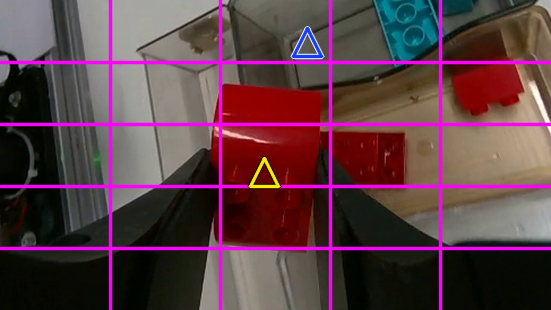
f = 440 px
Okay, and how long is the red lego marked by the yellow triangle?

50mm

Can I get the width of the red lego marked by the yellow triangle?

30mm

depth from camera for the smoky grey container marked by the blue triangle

324mm

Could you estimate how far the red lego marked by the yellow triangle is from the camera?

128mm

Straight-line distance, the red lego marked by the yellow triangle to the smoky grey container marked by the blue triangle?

208mm

